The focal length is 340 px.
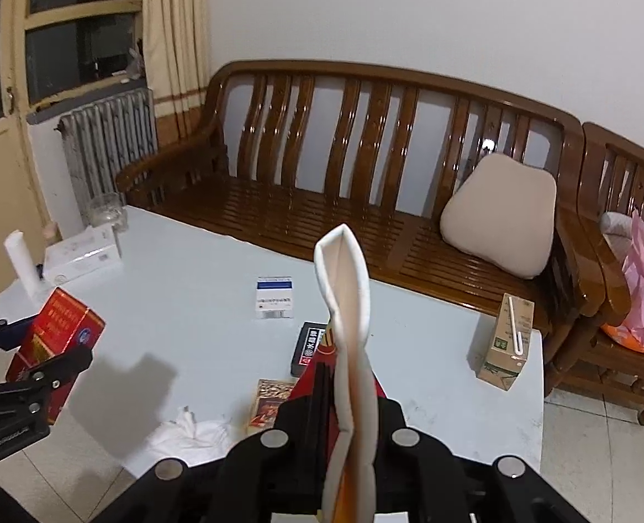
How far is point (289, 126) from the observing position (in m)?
1.510

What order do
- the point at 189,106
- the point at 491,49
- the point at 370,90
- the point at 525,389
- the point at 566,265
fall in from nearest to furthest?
the point at 525,389
the point at 566,265
the point at 491,49
the point at 370,90
the point at 189,106

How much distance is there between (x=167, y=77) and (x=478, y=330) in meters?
1.568

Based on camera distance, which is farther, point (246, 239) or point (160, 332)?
point (246, 239)

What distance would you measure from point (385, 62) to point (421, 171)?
0.499 metres

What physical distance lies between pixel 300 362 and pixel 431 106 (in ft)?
3.990

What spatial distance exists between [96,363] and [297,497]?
0.530 metres

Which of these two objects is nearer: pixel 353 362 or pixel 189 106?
pixel 353 362

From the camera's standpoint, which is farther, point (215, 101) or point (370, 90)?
point (215, 101)

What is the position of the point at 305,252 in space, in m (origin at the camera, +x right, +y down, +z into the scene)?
(-0.052, -0.029, 1.095)

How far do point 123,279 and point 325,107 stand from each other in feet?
3.847

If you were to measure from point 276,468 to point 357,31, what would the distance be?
1.539 meters

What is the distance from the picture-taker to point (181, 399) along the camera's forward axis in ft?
1.331

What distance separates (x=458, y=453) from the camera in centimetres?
34.7

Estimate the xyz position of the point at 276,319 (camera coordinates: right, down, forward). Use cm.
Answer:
(-7.4, 9.2, 53.9)

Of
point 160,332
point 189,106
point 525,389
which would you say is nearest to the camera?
point 525,389

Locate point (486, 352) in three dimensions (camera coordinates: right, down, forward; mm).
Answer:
(237, 129, 437)

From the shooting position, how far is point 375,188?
1.406 metres

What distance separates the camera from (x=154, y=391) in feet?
1.343

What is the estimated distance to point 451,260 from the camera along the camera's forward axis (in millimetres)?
1108

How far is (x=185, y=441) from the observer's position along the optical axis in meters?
0.354

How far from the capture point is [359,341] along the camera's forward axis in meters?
0.083

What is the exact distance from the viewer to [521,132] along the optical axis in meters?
1.102
